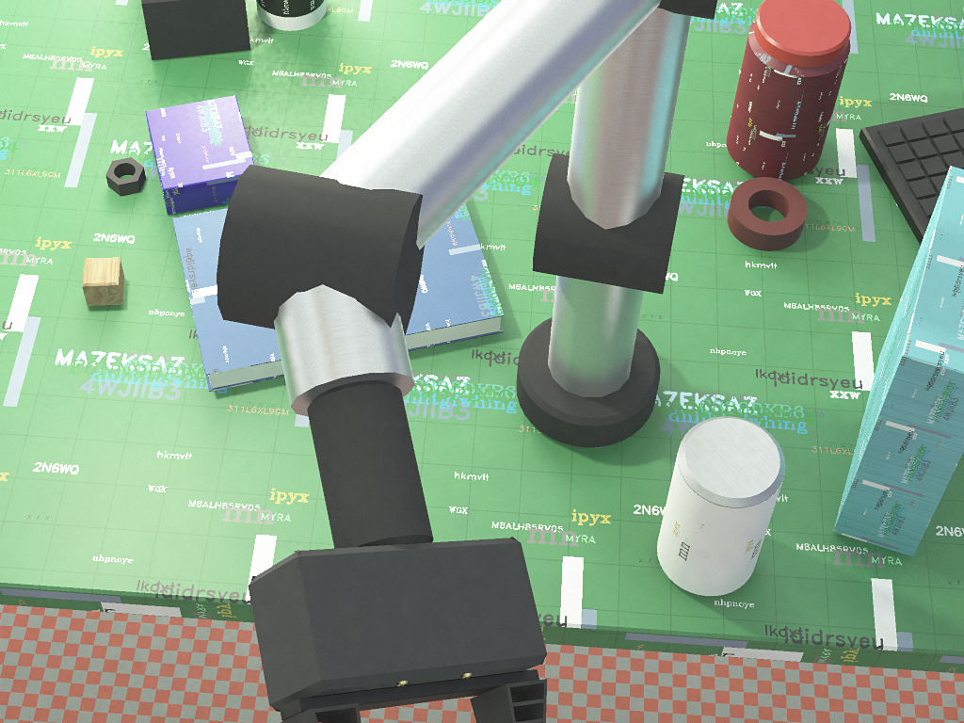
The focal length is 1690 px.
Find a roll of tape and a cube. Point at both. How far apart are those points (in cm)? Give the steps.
Roll of tape: at (759, 228), depth: about 127.4 cm
Cube: at (103, 281), depth: about 121.8 cm
Difference in the image plane: about 48.5 cm
Depth difference = 127.4 - 121.8 = 5.6 cm
Straight-line distance = sqrt(difference in the image plane^2 + depth difference^2) = sqrt(48.5^2 + 5.6^2) = 48.8 cm
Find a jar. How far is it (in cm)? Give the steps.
Position in the image: (788, 87)
Edges: (739, 76), (836, 97)
Apparent span = sqrt((836 - 739)^2 + (97 - 76)^2) = 99 px
True span: about 7.3 cm
Depth = focal length * true span / apparent span = 1690 * 7.3 / 99 = 124.6 cm
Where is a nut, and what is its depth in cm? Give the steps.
Position in the image: (122, 170)
Edges: (107, 180), (144, 172)
Apparent span = sqrt((144 - 107)^2 + (180 - 172)^2) = 38 px
True span: about 2.8 cm
Depth = focal length * true span / apparent span = 1690 * 2.8 / 38 = 124.5 cm
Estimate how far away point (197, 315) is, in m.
1.21
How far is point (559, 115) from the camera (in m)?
1.36
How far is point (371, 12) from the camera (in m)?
1.43
